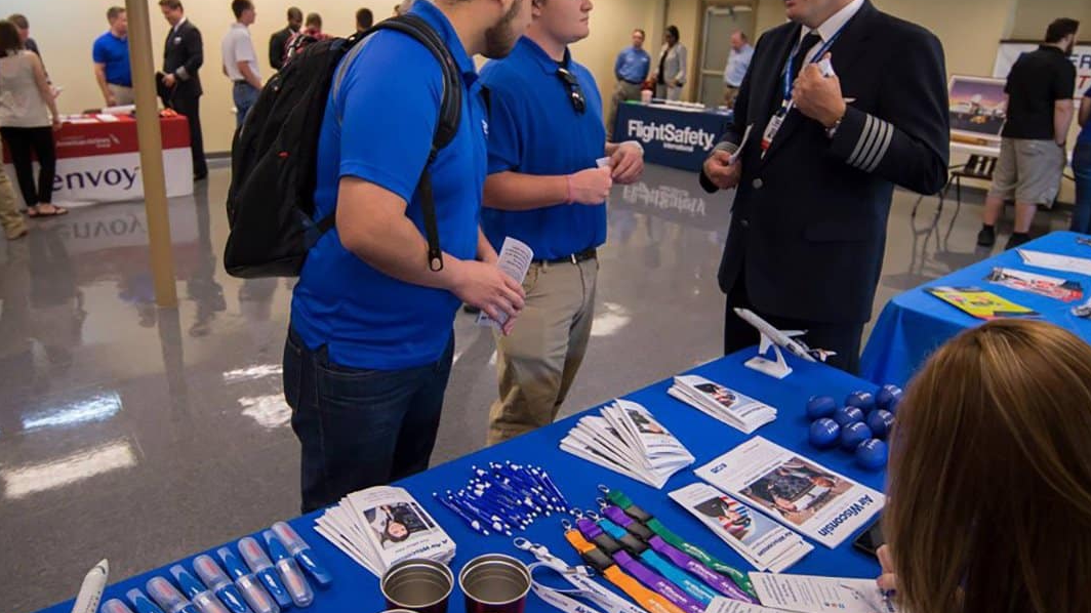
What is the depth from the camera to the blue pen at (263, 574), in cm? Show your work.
Opposite edges: (243, 537), (286, 609)
Real size parallel to the image plane ≈ 11.2 cm
Apparent size = √((286 − 243)² + (609 − 537)²) = 84 px
Focal length ≈ 730 px
Distance from the camera = focal length × real size / apparent size = 730 × 11.2 / 84 = 97.3 cm
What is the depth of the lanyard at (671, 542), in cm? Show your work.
Opposite edges: (598, 495), (755, 600)
Real size parallel to the image plane ≈ 28.2 cm
Apparent size = √((755 − 598)² + (600 − 495)²) = 189 px
Distance from the camera = focal length × real size / apparent size = 730 × 28.2 / 189 = 108.9 cm
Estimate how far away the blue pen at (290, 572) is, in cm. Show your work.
Opposite edges: (267, 530), (309, 606)
Real size parallel to the image plane ≈ 11.4 cm
Apparent size = √((309 − 267)² + (606 − 530)²) = 87 px
Distance from the camera = focal length × real size / apparent size = 730 × 11.4 / 87 = 95.7 cm
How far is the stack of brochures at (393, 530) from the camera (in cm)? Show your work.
Opposite edges: (315, 520), (455, 553)
Real size parallel to the image plane ≈ 21.0 cm
Apparent size = √((455 − 315)² + (553 − 520)²) = 144 px
Distance from the camera = focal length × real size / apparent size = 730 × 21.0 / 144 = 106.5 cm
